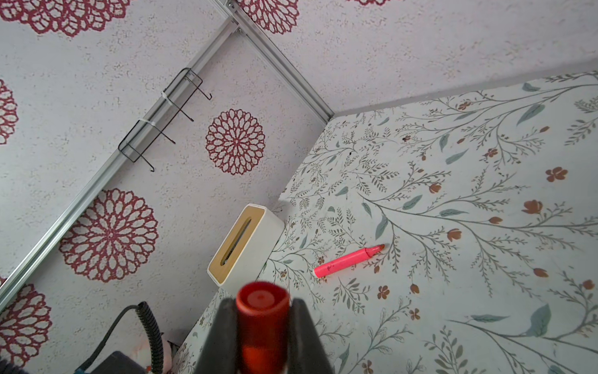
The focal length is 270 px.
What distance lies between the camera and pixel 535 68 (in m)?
0.41

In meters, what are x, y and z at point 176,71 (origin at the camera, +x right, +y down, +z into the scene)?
(-0.310, -0.273, 0.621)

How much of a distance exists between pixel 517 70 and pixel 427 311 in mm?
359

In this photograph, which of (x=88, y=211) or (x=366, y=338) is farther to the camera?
(x=88, y=211)

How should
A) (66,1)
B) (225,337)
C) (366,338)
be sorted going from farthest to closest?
1. (66,1)
2. (366,338)
3. (225,337)

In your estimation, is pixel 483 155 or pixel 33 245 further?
pixel 33 245

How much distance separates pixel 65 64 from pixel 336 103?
0.67 metres

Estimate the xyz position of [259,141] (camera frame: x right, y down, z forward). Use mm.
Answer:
(-117, -124, 755)

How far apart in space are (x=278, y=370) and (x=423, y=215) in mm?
343

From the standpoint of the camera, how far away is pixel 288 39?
2.179ft

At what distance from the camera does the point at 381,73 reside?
1.924ft

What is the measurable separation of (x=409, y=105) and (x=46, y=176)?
776mm

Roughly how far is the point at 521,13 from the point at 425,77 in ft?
0.55

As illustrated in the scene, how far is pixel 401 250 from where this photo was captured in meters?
0.38

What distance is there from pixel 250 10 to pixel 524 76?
0.57 m

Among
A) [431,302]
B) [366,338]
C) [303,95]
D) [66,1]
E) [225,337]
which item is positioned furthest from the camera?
[303,95]

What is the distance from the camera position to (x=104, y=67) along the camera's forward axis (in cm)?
54.5

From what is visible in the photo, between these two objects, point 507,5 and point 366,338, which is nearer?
point 366,338

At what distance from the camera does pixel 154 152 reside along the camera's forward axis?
621mm

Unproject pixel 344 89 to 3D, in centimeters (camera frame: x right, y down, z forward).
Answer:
(11.5, -23.9, 70.4)

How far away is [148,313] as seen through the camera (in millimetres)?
221

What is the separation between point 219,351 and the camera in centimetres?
7.1

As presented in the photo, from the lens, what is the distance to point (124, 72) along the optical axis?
566 mm
